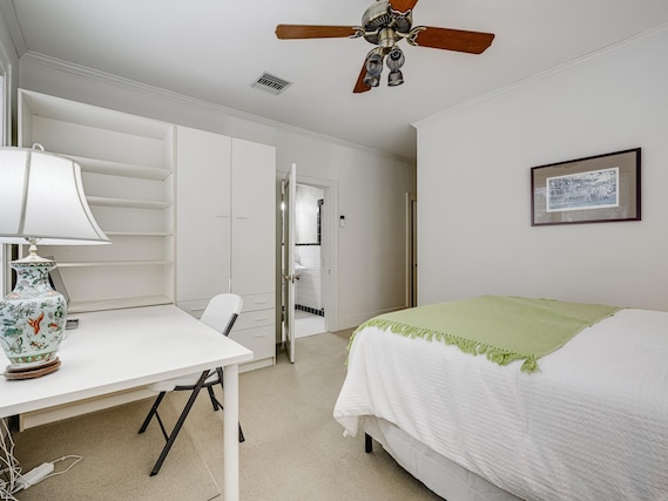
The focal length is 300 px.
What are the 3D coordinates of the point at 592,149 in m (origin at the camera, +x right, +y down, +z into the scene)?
(2.06, -0.81, 2.51)

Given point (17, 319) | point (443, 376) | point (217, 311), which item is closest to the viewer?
point (17, 319)

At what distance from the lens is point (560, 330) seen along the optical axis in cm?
147

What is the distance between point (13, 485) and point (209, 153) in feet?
7.85

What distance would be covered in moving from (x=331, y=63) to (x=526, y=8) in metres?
1.34

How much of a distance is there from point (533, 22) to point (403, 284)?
12.5 feet

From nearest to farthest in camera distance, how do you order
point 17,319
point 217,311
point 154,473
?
1. point 17,319
2. point 154,473
3. point 217,311

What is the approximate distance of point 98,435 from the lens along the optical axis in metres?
1.83

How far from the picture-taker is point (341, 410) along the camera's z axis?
5.11 ft

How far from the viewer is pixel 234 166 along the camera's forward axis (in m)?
2.76

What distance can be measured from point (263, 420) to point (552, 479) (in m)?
1.65

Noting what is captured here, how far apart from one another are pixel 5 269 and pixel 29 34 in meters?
1.68

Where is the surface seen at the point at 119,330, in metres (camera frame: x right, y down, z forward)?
(-1.16, 0.43, 1.56)

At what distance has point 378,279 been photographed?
483 cm

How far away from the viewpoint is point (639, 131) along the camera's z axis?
7.58 feet

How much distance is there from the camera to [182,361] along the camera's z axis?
1102mm

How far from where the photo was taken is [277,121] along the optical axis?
11.7ft

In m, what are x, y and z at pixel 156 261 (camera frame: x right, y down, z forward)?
(-1.52, 0.09, 2.50)

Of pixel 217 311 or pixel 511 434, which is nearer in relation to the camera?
pixel 511 434

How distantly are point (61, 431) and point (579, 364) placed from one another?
2835mm

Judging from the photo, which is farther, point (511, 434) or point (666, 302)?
point (666, 302)

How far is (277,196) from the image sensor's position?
144 inches
